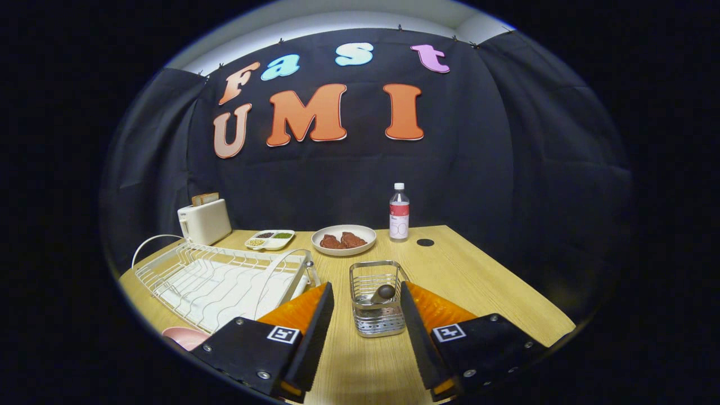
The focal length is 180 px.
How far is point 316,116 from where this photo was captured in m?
0.604

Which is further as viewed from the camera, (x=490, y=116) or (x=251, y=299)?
(x=490, y=116)

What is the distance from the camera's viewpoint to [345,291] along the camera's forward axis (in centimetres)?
29.8

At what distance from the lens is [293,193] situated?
2.211 ft

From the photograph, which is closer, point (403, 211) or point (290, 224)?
point (403, 211)

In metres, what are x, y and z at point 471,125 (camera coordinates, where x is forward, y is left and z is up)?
(0.593, -0.436, 0.402)

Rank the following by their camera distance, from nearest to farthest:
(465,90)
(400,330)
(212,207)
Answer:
1. (400,330)
2. (212,207)
3. (465,90)

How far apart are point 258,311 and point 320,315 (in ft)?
0.668

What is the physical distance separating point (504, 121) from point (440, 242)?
0.725 metres

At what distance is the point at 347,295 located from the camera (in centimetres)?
28.6

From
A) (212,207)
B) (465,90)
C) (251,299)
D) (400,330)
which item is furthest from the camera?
(465,90)

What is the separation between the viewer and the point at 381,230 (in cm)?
63.0

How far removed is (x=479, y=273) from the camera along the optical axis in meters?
0.309

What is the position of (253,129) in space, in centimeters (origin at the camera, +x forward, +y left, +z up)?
(61.5, 48.8, 39.8)

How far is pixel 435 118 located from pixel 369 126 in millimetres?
262

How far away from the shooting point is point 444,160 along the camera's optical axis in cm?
63.3

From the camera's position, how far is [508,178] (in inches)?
25.19

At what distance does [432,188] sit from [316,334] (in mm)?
666

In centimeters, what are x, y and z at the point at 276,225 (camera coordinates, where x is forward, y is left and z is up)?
(70.5, 37.5, -7.4)

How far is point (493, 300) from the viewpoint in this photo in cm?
21.3

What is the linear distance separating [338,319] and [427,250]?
311mm

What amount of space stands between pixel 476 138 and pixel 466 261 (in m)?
0.576

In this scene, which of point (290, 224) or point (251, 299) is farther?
point (290, 224)
